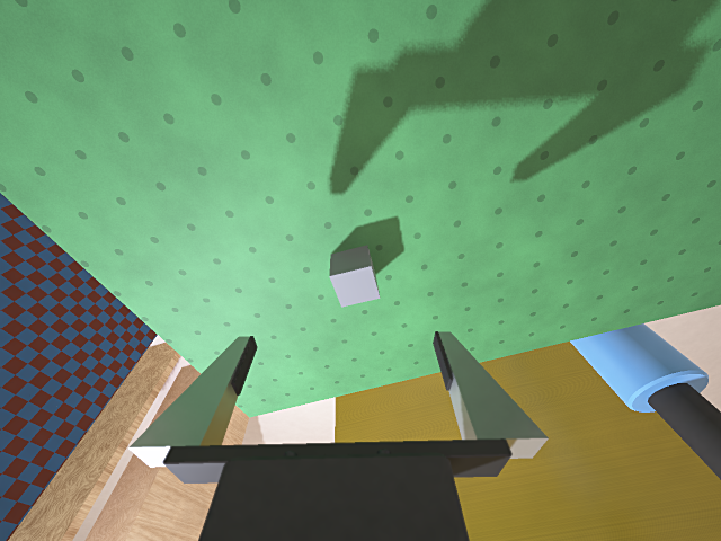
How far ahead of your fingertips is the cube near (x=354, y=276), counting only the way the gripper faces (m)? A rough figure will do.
0.05
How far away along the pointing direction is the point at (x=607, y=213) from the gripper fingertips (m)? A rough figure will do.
0.09
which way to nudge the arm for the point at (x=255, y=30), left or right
left
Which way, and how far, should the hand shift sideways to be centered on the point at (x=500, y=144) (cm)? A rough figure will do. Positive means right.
+10
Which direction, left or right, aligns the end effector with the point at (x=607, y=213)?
right
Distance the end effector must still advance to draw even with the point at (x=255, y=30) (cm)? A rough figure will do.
8
